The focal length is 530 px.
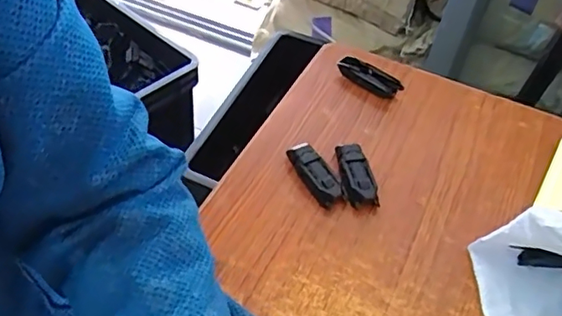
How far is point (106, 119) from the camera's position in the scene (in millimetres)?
287

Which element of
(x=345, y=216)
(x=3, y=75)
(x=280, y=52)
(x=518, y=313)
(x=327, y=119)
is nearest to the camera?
(x=3, y=75)

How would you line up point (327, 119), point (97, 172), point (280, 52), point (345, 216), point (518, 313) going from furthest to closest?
point (280, 52) → point (327, 119) → point (345, 216) → point (518, 313) → point (97, 172)

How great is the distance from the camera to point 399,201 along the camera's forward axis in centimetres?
43.5

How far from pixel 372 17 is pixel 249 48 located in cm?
34.9

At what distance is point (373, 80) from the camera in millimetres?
515

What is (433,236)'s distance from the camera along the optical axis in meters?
0.41

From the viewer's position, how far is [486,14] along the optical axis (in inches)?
51.37

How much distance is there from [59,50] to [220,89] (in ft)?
4.26

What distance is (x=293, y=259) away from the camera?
0.39 m

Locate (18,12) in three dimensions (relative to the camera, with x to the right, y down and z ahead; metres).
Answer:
(-0.121, -0.067, 0.239)

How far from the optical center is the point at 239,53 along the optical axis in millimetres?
1479

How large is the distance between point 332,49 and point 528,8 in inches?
30.23

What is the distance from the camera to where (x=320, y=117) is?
19.70 inches

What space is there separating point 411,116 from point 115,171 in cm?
30.9

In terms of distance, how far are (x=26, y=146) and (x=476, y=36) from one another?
4.331 feet

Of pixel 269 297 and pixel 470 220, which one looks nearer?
pixel 269 297

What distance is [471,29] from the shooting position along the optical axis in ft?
4.61

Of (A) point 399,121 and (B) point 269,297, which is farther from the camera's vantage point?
(A) point 399,121

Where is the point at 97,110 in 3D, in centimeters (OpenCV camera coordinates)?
(-9.9, -2.6, 28.1)

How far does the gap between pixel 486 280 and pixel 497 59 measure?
1.07 m

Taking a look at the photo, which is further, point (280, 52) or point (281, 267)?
point (280, 52)

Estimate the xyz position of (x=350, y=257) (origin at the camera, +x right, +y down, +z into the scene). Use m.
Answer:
(0.051, 0.074, 0.394)
